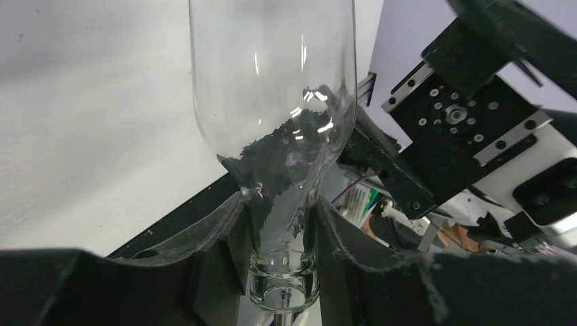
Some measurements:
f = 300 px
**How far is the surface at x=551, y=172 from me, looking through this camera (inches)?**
Roughly 7.5 in from the viewpoint.

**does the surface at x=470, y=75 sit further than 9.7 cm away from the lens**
yes

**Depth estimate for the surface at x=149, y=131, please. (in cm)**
Roughly 26.4 cm from the viewpoint.

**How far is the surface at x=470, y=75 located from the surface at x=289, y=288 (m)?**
About 0.192 m apart.

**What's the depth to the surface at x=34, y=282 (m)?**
About 0.031 m.

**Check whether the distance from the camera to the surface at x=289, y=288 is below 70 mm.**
no

